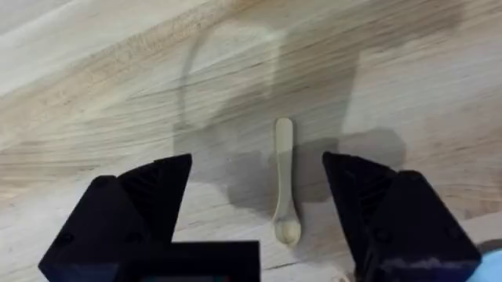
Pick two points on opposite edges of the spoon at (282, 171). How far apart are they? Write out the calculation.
Actual span ≈ 10.9 cm
Endpoints: (279, 118), (288, 246)
Span in pixels = √((288 − 279)² + (246 − 118)²) = 128 px
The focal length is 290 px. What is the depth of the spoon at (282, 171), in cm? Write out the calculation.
Depth = focal length × actual span ÷ span in pixels = 290 × 10.9 ÷ 128 = 24.7 cm
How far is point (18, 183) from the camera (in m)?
0.278
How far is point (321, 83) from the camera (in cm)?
21.9
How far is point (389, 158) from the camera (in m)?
0.222
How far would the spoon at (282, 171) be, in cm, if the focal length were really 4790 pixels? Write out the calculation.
Depth = focal length × actual span ÷ span in pixels = 4790 × 10.9 ÷ 128 = 407.9 cm
